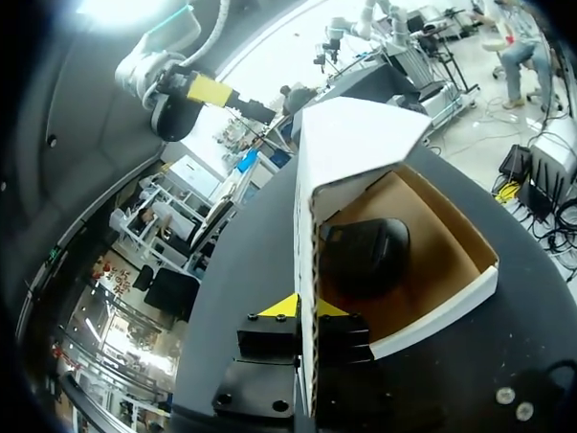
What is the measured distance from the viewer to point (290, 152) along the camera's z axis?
4.042m

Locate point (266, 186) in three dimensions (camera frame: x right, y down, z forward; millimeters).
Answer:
(-80, -109, 720)

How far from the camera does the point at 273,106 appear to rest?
4.059m

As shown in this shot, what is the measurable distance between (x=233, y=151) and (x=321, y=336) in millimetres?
5052

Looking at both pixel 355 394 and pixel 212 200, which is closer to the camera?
pixel 355 394

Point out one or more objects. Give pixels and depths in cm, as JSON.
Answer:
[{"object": "phone stand", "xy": [366, 252], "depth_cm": 17.3}]

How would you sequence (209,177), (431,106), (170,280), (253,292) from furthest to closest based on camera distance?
(209,177) > (170,280) > (431,106) > (253,292)

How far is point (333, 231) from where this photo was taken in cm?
22.7

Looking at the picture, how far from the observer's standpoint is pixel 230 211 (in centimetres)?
142.9

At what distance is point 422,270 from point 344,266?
0.074 m

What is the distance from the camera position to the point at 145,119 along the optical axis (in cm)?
318.0

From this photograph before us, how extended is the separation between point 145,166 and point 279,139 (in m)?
3.043

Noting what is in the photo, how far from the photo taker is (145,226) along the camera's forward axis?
250.7 centimetres

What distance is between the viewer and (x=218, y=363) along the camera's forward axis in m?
0.266

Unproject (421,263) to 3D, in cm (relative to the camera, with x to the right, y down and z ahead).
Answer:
(11.2, 3.9, 14.0)

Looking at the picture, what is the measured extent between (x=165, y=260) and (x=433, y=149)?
130.86 inches

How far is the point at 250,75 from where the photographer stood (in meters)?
3.610

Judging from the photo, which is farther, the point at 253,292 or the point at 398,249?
the point at 253,292
